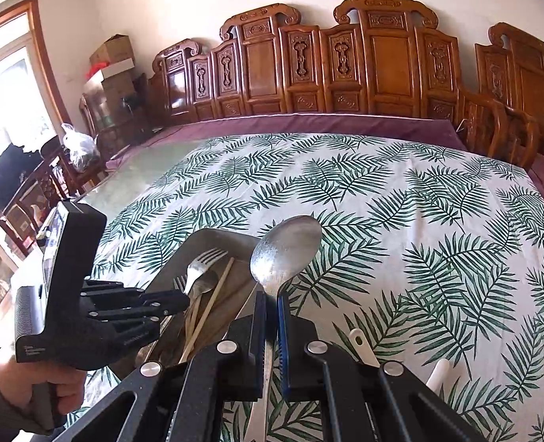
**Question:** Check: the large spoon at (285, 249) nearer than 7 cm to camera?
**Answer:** No

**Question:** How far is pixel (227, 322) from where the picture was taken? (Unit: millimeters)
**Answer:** Somewhere near 252 mm.

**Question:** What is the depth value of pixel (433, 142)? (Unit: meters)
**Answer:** That's 0.730 m.

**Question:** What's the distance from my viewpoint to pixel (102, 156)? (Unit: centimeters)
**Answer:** Estimated at 144.2 cm.

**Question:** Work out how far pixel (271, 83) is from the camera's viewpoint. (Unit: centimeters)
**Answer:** 122.1 cm, roughly.

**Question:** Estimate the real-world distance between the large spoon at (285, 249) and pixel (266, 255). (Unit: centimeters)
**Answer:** Around 1.1 cm, point to point.

